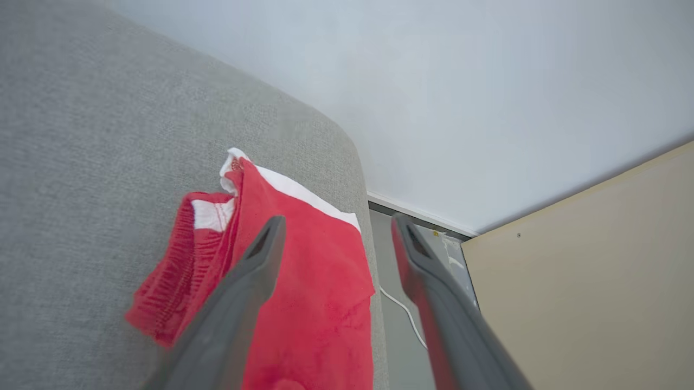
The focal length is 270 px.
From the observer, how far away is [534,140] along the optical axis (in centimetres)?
60.9

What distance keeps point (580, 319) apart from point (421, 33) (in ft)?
2.36

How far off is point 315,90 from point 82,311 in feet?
1.50

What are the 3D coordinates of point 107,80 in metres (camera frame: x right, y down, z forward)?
(-0.187, -0.105, 0.198)

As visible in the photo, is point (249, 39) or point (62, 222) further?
point (249, 39)

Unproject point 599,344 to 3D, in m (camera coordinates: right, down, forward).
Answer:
(0.555, 0.285, 0.557)

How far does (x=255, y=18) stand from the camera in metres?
0.38

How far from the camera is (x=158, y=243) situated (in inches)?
6.49

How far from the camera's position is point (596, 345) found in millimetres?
561

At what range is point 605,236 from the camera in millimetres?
618

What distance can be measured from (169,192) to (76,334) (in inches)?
3.80

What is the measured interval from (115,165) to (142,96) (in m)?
0.07

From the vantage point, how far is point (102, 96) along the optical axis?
18.8 cm

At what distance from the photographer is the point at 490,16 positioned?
0.41 meters

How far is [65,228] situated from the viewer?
141 mm

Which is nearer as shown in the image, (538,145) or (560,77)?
(560,77)

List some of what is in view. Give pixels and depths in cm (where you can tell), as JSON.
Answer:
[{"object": "garment", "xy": [314, 281]}, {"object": "white cable", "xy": [410, 315]}, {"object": "beige panel", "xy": [585, 281], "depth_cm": 62.1}]

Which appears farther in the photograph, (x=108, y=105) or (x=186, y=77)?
(x=186, y=77)
